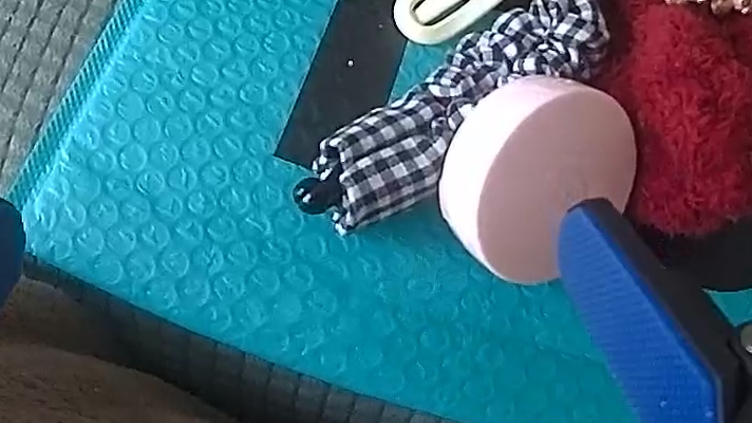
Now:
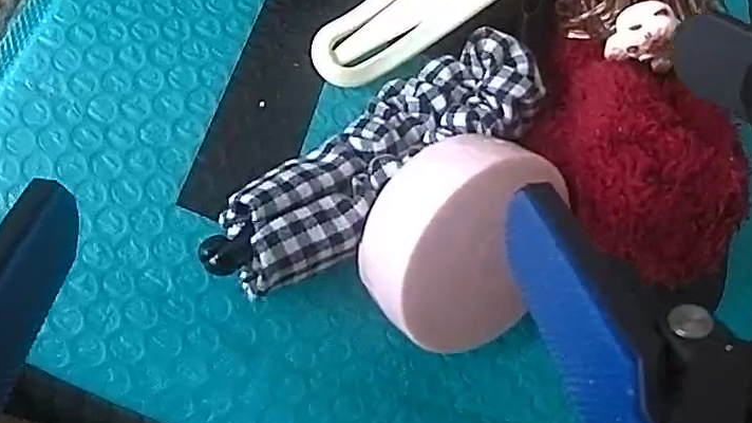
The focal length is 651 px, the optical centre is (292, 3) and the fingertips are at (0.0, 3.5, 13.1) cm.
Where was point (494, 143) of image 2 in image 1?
[561, 82]
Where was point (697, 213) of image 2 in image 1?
out of view
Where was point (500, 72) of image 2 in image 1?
[565, 19]
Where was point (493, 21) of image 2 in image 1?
out of view
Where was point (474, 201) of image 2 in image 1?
[540, 133]
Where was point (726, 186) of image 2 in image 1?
out of view
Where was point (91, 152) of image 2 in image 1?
[195, 113]
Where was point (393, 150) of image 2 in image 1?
[468, 94]
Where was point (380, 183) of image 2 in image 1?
[457, 124]
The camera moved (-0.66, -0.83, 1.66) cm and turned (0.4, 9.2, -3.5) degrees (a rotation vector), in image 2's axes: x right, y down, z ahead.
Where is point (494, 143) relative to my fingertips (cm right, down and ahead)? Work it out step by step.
Same point in image 1: (561, 82)
Lens distortion: too large to triangulate
Depth by eye ~ 13.7 cm
Right of the camera ~ 4.5 cm
Down from the camera ~ 3.1 cm
Offset = (right, down, depth) - fingertips = (4.5, 3.1, 13.7) - (0.0, 3.5, 13.1) = (4.5, -0.4, 0.6) cm
Between the fingers? maybe
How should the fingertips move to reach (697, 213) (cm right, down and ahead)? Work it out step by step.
Same point in image 1: out of view, so can't triangulate
Depth by eye ~ 12.2 cm
Right of the camera ~ 9.3 cm
Down from the camera ~ 4.8 cm
Offset = (right, down, depth) - fingertips = (9.3, 4.8, 12.2) - (0.0, 3.5, 13.1) = (9.3, 1.3, -0.9) cm
Between the fingers? no
